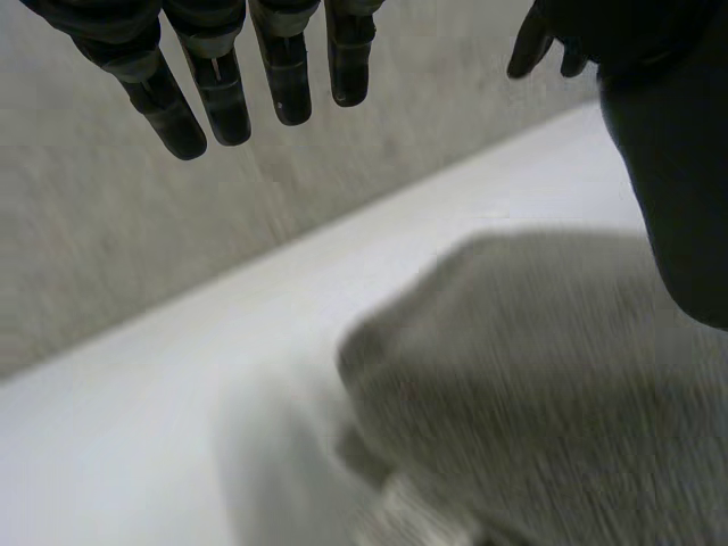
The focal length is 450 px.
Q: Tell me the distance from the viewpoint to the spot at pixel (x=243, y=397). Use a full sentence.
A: The spot at pixel (x=243, y=397) appears at a camera distance of 320 mm.
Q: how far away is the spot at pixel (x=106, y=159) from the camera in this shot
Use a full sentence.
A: The camera's distance to the spot at pixel (x=106, y=159) comes out to 527 mm.
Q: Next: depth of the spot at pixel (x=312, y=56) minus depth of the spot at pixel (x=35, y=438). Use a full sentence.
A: How much farther the spot at pixel (x=312, y=56) is than the spot at pixel (x=35, y=438) from the camera: 235 mm.
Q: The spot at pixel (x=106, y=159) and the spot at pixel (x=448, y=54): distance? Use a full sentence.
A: The spot at pixel (x=106, y=159) and the spot at pixel (x=448, y=54) sit about 519 mm from each other.
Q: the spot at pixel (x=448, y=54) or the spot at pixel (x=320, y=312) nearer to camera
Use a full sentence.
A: Comparing the spot at pixel (x=448, y=54) and the spot at pixel (x=320, y=312), the smaller distance from the camera belongs to the spot at pixel (x=320, y=312).
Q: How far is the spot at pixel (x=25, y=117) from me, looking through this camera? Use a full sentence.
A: The distance between the lens and the spot at pixel (x=25, y=117) is 484 mm.
